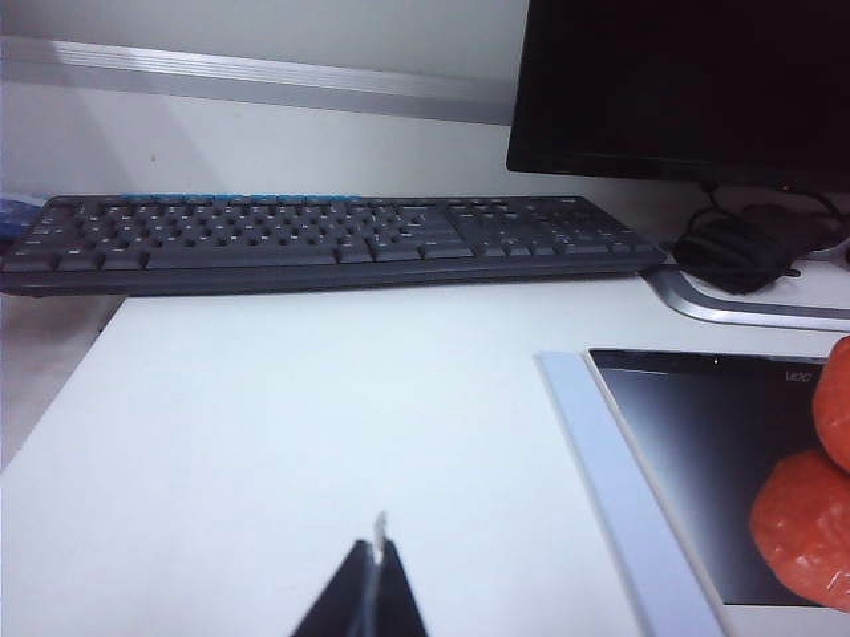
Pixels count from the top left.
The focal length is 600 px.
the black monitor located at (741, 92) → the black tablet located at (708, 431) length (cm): 22.7
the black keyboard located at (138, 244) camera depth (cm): 38.1
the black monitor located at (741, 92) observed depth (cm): 38.7
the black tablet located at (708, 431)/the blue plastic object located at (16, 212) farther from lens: blue plastic object
